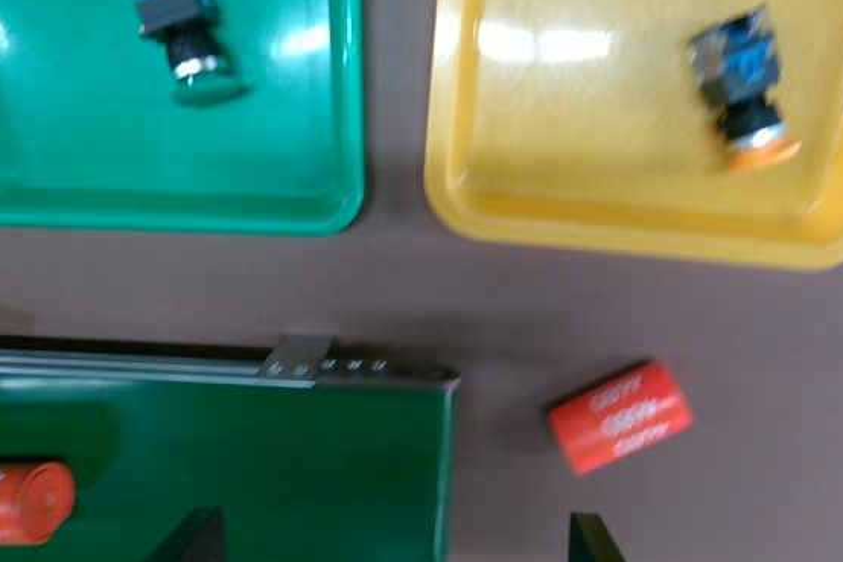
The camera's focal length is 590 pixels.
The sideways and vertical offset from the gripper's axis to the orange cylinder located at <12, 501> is 22.4 cm left and 6.2 cm down.
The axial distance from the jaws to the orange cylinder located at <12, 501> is 15.4 cm.
